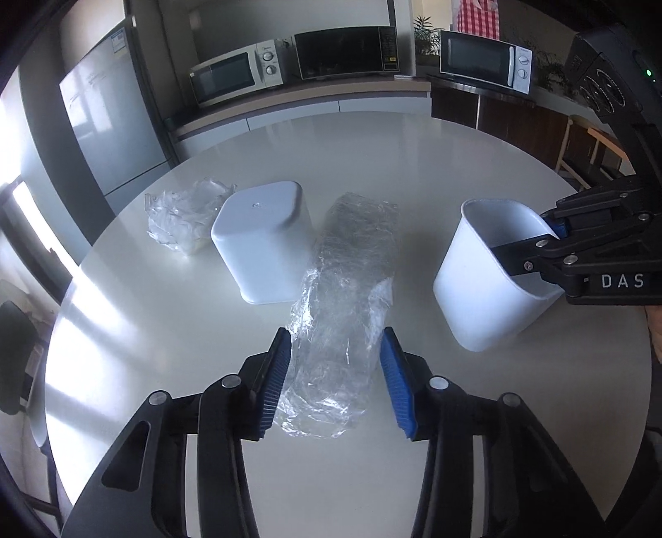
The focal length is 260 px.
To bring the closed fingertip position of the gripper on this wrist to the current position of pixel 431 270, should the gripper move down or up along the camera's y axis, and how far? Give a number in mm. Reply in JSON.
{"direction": "up", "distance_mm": 37}

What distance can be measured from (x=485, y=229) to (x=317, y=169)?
0.728 feet

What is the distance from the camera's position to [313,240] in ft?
0.523

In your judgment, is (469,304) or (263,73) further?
(263,73)

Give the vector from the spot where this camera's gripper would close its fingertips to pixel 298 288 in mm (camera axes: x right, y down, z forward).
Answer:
(-23, -25, 31)

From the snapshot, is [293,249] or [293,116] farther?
[293,116]

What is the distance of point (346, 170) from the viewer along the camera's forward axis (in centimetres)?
28.1

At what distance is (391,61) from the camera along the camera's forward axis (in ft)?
2.624

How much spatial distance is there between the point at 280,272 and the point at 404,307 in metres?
0.078

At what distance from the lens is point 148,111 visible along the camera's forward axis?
68.9cm

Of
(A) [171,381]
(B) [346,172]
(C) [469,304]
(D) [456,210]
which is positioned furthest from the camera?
(B) [346,172]

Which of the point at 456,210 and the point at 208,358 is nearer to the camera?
the point at 208,358

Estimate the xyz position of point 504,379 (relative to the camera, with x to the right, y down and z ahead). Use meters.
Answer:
(0.094, 0.059, 0.109)

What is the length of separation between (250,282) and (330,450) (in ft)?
0.363

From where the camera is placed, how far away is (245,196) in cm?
15.1

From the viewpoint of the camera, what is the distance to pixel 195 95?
85.3 centimetres

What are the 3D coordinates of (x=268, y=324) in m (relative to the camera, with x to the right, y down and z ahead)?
(-0.042, 0.033, 0.157)

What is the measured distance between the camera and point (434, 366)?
12.4 centimetres

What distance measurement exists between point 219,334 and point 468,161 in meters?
0.337

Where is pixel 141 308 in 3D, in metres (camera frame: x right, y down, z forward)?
(-0.176, 0.032, 0.181)

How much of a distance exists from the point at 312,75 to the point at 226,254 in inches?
43.97

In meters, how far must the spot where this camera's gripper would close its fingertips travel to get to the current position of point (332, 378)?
0.022

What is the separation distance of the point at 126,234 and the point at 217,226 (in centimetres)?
28.9

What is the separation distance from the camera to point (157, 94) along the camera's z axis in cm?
70.8

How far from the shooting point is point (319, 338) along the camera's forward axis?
122 mm

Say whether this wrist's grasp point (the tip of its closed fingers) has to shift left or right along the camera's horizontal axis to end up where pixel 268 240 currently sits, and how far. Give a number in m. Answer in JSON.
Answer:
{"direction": "left", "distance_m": 0.035}

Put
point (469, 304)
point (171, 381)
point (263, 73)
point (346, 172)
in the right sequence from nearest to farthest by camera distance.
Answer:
point (469, 304)
point (171, 381)
point (346, 172)
point (263, 73)
